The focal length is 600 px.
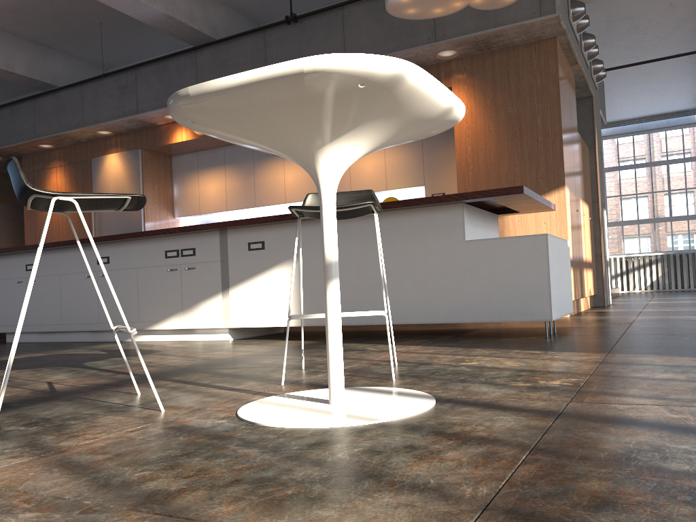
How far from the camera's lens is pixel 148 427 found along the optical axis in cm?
172

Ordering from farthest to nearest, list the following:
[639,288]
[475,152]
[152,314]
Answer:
[639,288], [475,152], [152,314]

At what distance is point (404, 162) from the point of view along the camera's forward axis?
23.3 ft

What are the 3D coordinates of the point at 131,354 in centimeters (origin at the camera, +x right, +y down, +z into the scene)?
(-166, 55, 413)

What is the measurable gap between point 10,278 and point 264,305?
320 centimetres

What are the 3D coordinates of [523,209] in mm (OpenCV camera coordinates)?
(1124, -491, 4532)

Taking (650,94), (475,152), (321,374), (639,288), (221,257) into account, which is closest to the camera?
(321,374)

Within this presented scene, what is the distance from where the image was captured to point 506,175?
602cm

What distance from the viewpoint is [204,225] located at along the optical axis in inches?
192

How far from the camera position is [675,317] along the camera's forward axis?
16.7 feet

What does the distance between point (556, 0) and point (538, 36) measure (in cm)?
48

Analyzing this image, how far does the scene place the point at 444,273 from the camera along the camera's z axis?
409 cm

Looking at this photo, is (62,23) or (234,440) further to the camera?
(62,23)

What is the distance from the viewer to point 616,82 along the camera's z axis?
11.2m

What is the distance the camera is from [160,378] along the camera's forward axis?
2794 mm

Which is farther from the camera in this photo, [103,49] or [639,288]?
[639,288]

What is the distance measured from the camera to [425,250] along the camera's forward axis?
415cm

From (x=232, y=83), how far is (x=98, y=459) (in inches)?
38.9

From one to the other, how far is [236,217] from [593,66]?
202 inches

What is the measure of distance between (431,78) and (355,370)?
1453 mm

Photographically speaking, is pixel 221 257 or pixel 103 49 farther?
pixel 103 49

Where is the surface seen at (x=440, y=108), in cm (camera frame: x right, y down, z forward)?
(20, -50, 182)

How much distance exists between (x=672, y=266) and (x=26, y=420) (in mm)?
13853
